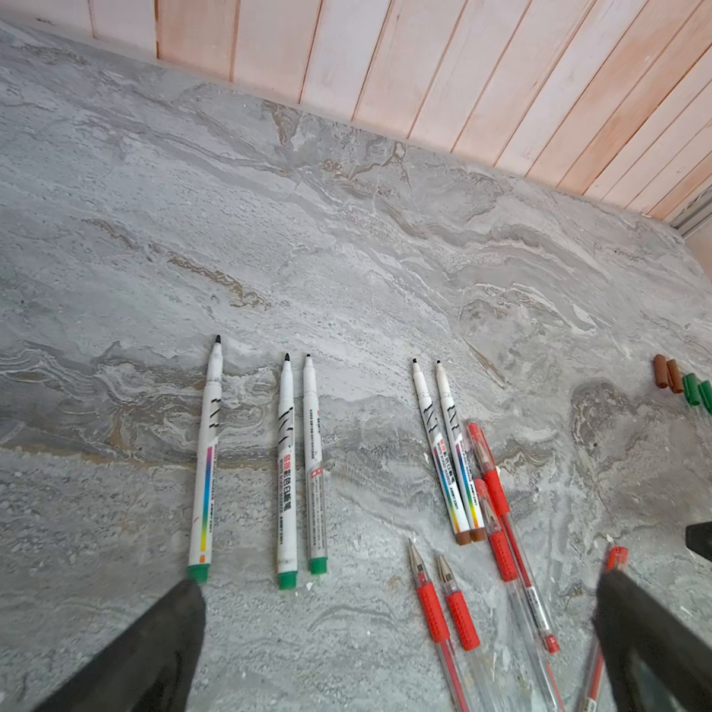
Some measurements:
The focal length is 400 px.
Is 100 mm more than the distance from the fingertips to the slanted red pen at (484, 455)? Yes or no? No.
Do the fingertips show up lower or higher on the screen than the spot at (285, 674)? Higher.
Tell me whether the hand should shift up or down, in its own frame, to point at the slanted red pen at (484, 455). Down.
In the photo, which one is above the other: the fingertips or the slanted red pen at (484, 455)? The slanted red pen at (484, 455).
